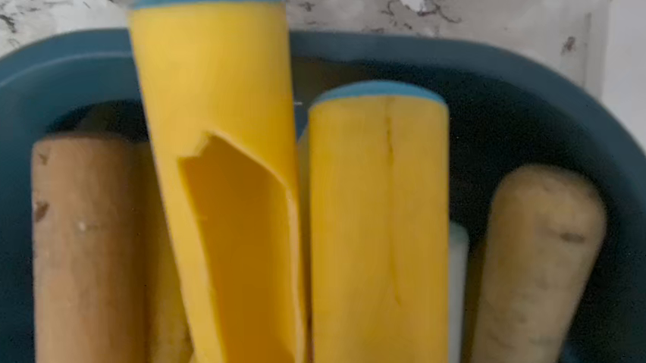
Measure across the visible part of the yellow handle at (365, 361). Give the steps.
Actual size ~ 2.0 cm
Edges: (314, 362), (447, 361)
Apparent size = sqrt((447 - 314)**2 + (362 - 361)**2) = 133 px
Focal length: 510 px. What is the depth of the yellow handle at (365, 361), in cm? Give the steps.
Depth = focal length * actual size / apparent size = 510 * 2.0 / 133 = 7.7 cm
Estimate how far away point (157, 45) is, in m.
0.078
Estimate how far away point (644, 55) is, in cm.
14.2
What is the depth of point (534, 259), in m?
0.095
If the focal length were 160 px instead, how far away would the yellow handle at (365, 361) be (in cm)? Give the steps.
Depth = focal length * actual size / apparent size = 160 * 2.0 / 133 = 2.4 cm
